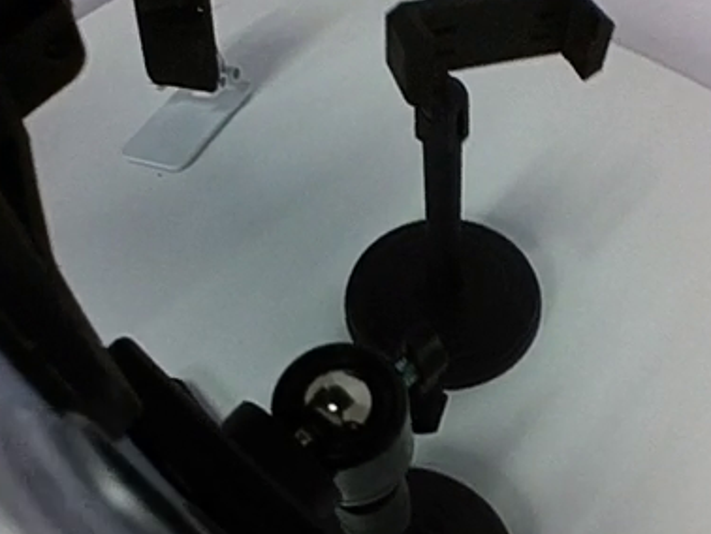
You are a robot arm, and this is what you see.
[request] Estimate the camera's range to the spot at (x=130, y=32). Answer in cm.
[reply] 64.0
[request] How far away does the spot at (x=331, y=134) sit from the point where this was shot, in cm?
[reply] 48.2
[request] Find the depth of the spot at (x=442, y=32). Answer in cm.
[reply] 19.9
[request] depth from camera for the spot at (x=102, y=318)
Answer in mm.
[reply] 397
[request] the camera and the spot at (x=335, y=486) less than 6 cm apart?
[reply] no
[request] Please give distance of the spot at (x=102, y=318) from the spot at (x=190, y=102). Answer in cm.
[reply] 21.7
